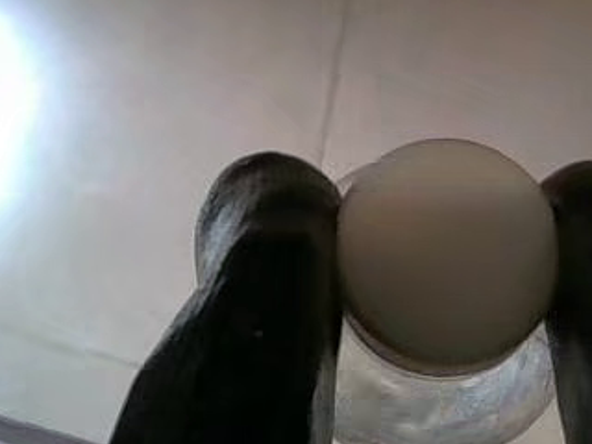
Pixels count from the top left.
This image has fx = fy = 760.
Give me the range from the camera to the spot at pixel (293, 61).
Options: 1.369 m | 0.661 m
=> 0.661 m
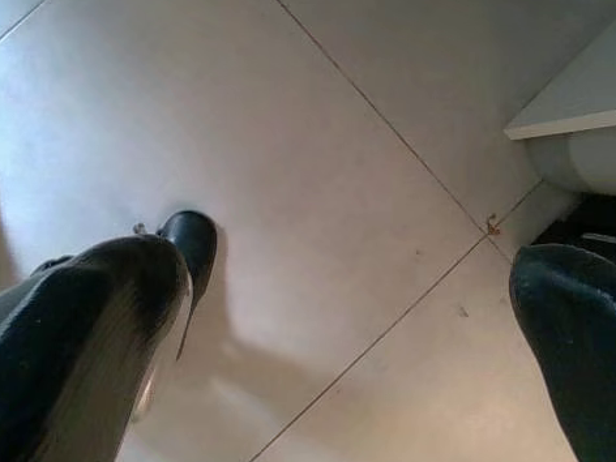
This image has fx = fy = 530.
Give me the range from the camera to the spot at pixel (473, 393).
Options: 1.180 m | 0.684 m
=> 0.684 m
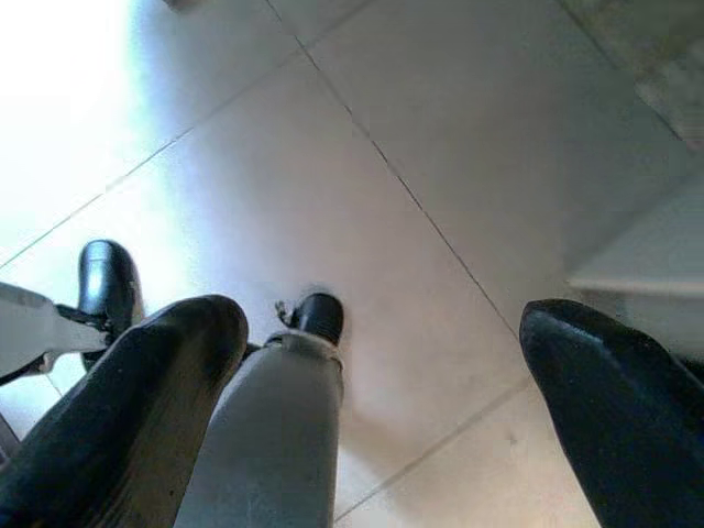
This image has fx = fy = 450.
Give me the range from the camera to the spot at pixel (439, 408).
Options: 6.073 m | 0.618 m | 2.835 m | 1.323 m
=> 0.618 m
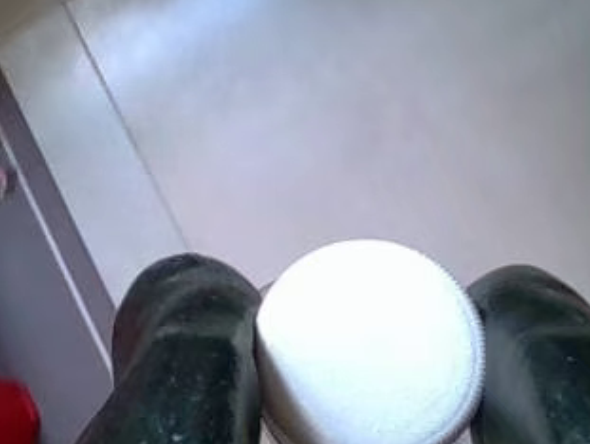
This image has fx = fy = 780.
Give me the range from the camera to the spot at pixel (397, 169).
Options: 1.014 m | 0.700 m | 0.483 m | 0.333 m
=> 0.700 m
